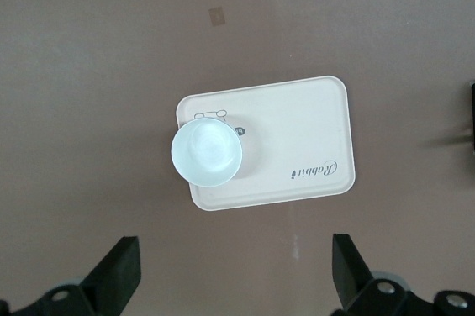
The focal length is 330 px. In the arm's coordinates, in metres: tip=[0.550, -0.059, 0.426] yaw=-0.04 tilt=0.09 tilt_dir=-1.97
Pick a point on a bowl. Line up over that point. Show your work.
Bowl: pixel (206, 153)
Where the gripper would land: (260, 110)
Offset right in the image ≈ -0.098 m
Offset up in the image ≈ -0.073 m
Image right, in the arm's axes = (cos(yaw), sin(yaw)) = (cos(-0.04), sin(-0.04)) = (0.999, -0.040)
Image up, in the arm's axes = (-sin(yaw), cos(yaw)) = (0.040, 0.999)
Move = offset right × image right + offset up × image up = -0.098 × (0.999, -0.040) + (-0.073) × (0.040, 0.999) = (-0.101, -0.069) m
New position = tip + move = (0.550, -0.059) + (-0.101, -0.069) = (0.449, -0.128) m
Length of the move = √((-0.101)² + (-0.069)²) = 0.122 m
Lined up to begin with (within 0.02 m)? 0.122 ≥ 0.02, so no
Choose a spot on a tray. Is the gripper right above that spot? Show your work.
Tray: pixel (306, 123)
Where the gripper would land: (260, 110)
Offset right in the image ≈ 0.083 m
Offset up in the image ≈ -0.023 m
Image right, in the arm's axes = (cos(yaw), sin(yaw)) = (cos(-0.04), sin(-0.04)) = (0.999, -0.040)
Image up, in the arm's axes = (-sin(yaw), cos(yaw)) = (0.040, 0.999)
Move = offset right × image right + offset up × image up = 0.083 × (0.999, -0.040) + (-0.023) × (0.040, 0.999) = (0.082, -0.026) m
New position = tip + move = (0.550, -0.059) + (0.082, -0.026) = (0.632, -0.085) m
Length of the move = √(0.082² + (-0.026)²) = 0.086 m
Lined up (within 0.02 m)? 0.086 ≥ 0.02, so no
